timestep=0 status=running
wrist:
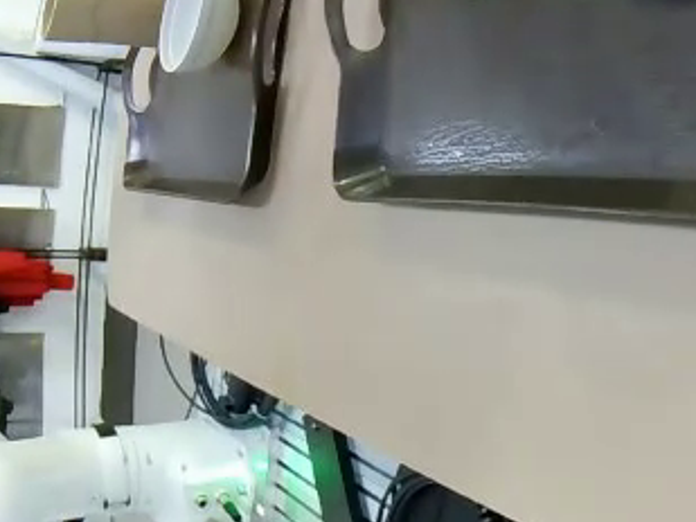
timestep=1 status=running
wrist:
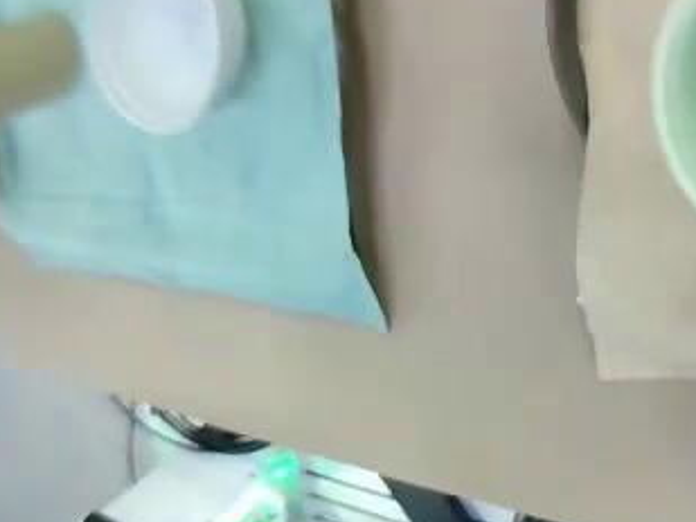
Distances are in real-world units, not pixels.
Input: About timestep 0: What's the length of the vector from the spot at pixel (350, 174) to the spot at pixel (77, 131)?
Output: Straight line: 3.93 metres.
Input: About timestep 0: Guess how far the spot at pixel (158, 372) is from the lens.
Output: It's roughly 3.78 metres from the lens.
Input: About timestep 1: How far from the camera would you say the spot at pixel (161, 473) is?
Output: Around 0.85 metres.
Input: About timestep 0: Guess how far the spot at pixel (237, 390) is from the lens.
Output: The spot at pixel (237, 390) sits about 1.01 metres away.
